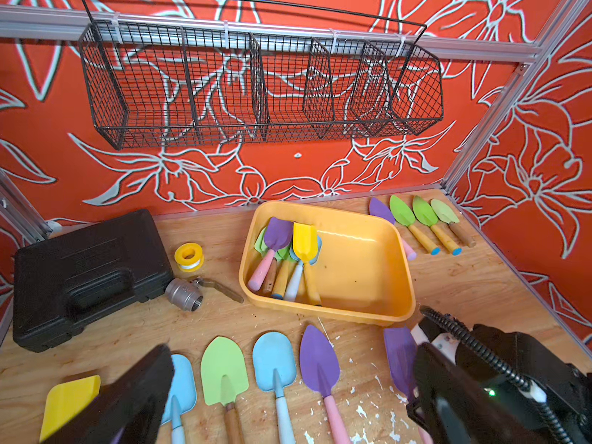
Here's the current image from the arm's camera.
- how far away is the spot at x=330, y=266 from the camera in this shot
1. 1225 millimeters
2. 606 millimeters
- 2
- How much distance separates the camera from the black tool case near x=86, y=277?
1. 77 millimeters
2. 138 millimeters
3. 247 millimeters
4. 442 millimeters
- 4
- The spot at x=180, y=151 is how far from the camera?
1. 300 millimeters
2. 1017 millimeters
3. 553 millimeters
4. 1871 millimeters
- 3
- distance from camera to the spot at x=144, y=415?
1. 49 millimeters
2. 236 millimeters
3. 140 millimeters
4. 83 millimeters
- 4
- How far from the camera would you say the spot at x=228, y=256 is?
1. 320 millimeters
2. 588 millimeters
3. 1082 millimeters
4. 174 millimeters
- 2
